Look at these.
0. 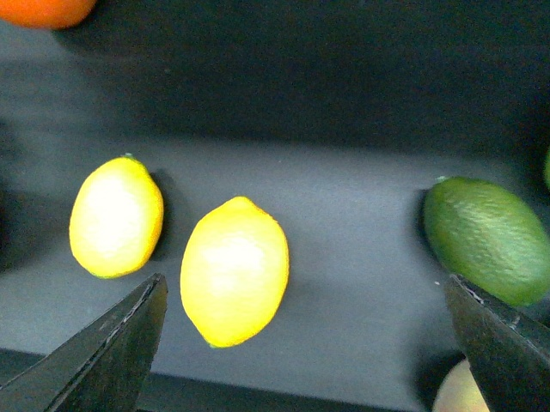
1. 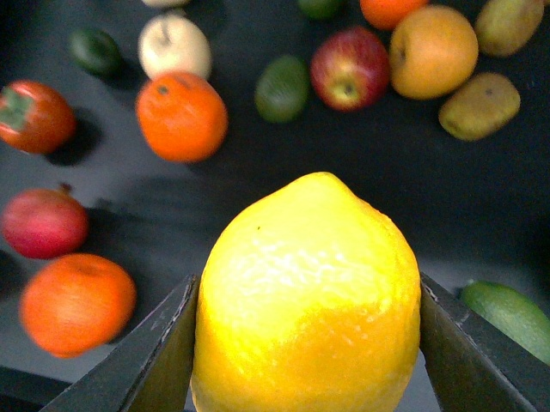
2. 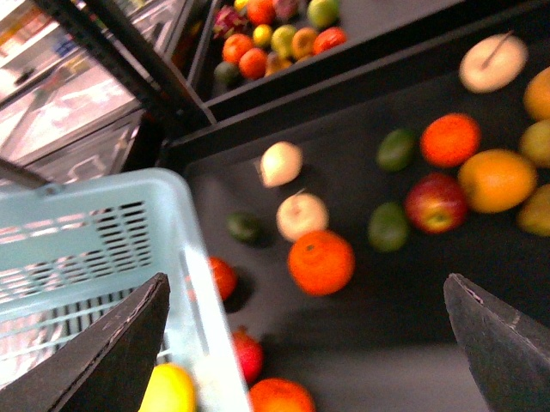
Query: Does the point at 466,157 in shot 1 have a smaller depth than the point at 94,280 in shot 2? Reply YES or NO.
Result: YES.
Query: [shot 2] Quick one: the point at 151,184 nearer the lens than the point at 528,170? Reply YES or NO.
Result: YES.
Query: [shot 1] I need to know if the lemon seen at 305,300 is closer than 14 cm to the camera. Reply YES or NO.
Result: YES.
